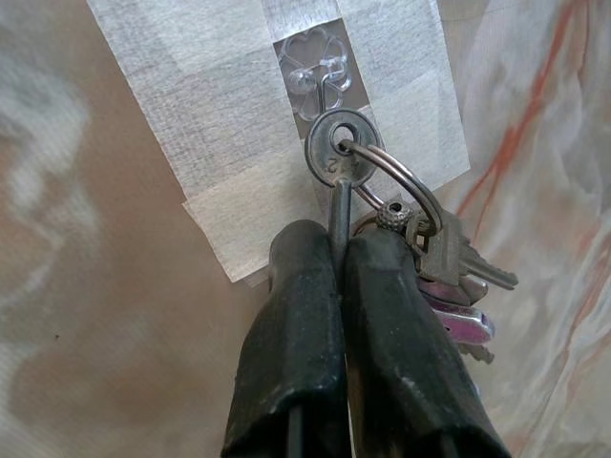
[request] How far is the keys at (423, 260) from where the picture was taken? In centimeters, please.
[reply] 9.5 cm
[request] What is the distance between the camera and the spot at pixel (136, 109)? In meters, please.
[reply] 0.090 m
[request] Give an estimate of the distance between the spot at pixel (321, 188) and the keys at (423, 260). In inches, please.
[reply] 1.6 in
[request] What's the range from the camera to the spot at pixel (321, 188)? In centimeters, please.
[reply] 12.2 cm
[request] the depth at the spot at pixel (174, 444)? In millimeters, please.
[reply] 130 mm
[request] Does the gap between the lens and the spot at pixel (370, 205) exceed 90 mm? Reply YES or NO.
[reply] YES
